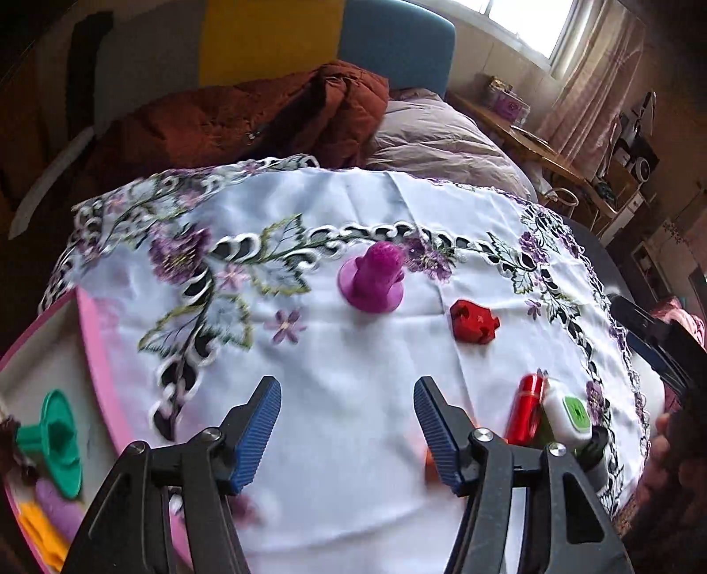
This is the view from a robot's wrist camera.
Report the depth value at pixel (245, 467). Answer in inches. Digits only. 2.6
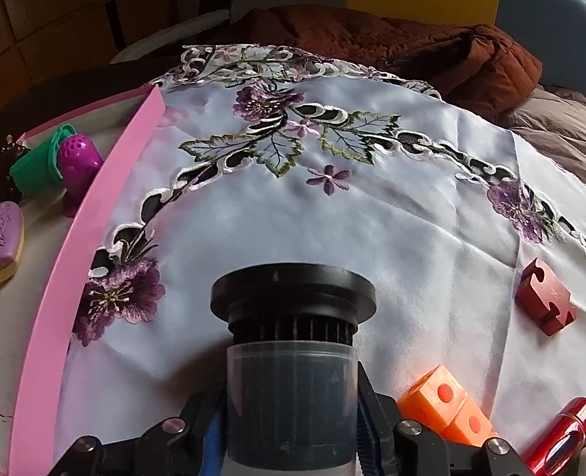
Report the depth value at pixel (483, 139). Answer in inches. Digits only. 9.6
